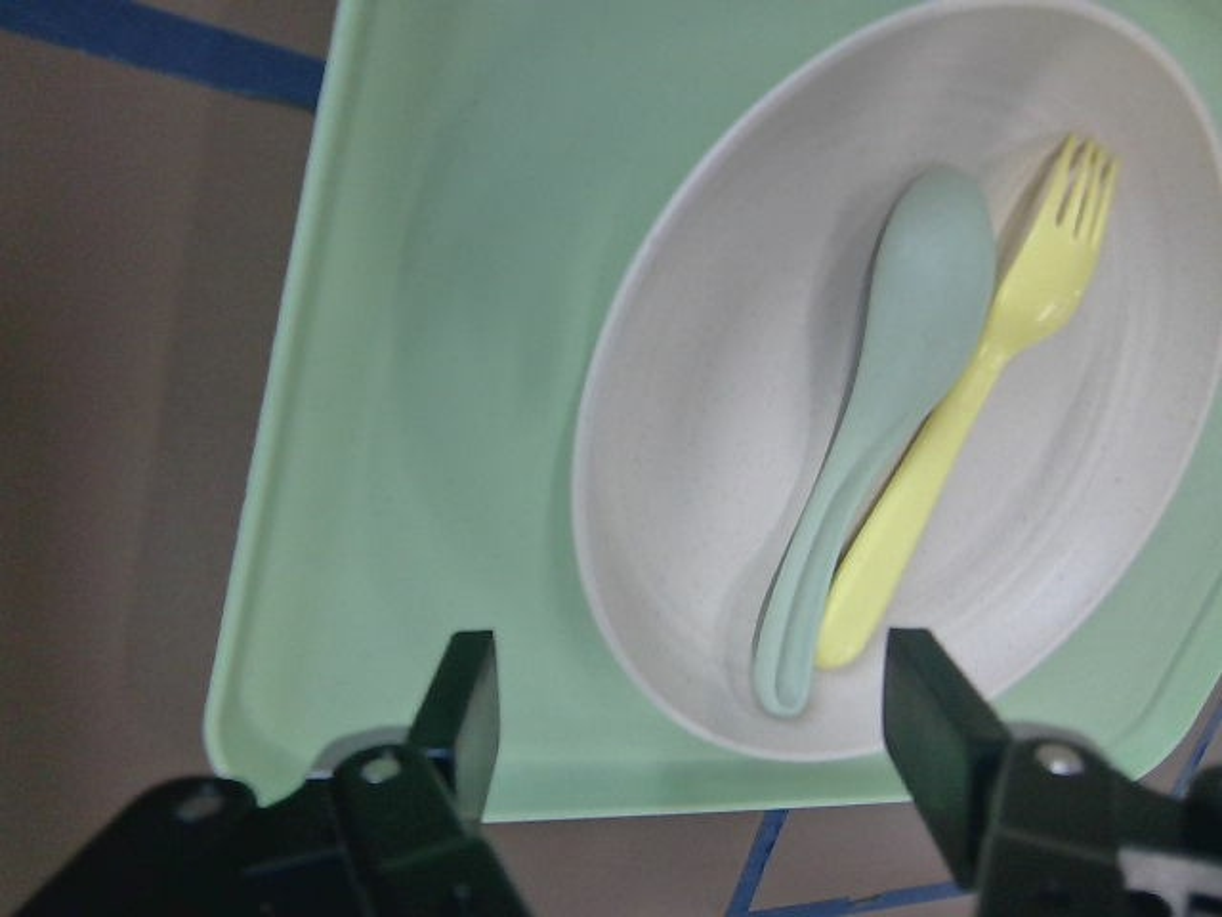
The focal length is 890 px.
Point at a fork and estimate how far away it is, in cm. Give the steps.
Pixel: (1037, 297)
Edge pixels: (834, 668), (1109, 151)
Apparent size = sqrt((1109 - 834)^2 + (668 - 151)^2) = 586 px
Actual size: about 15.9 cm
Distance = focal length * actual size / apparent size = 890 * 15.9 / 586 = 24.1 cm
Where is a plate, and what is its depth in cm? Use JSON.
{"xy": [728, 344], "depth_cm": 21.9}
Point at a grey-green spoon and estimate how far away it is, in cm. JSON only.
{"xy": [936, 262], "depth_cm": 22.0}
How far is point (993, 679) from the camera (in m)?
0.287
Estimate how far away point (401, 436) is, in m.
0.195
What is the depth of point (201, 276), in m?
0.166
